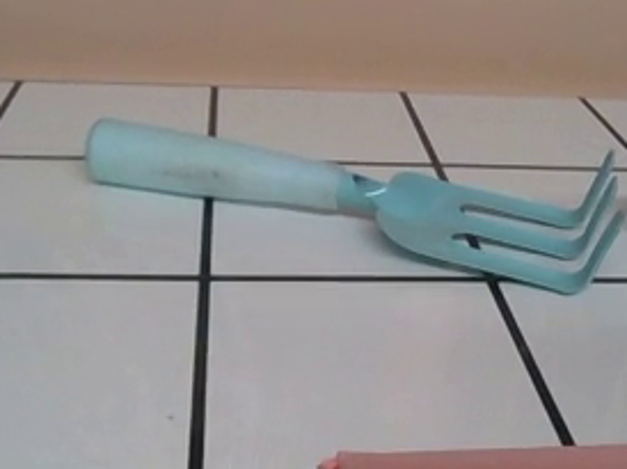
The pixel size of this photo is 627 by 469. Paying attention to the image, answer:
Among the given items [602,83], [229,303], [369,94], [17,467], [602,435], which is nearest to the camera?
[17,467]

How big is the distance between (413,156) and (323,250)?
0.103 meters

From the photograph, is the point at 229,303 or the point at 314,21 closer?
the point at 229,303

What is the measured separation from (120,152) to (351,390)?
151 millimetres

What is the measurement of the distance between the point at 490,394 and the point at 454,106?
249mm

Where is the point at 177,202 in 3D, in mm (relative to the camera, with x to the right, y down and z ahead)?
(-53, -12, 358)

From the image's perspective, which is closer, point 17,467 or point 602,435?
point 17,467

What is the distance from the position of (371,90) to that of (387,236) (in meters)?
0.218

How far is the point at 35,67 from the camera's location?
0.508m

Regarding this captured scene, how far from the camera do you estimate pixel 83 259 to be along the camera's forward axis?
0.316m

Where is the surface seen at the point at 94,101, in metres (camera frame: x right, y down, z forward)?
(-0.108, -0.065, 0.456)

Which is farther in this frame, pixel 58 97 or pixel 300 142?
pixel 58 97

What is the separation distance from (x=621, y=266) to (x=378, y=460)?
0.257m

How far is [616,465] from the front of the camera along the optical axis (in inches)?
3.81

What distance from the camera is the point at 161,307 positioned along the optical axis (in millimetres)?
291

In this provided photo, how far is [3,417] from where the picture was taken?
0.238m

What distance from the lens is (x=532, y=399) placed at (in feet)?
0.842

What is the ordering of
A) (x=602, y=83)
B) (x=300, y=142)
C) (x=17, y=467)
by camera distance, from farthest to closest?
(x=602, y=83), (x=300, y=142), (x=17, y=467)

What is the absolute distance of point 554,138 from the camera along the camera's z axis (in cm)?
44.6

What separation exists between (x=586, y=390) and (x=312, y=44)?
0.304 meters

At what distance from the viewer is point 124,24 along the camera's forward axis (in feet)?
1.650

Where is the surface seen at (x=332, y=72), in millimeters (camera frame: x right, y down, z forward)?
(11, -90, 519)

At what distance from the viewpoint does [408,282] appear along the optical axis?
31.2 cm
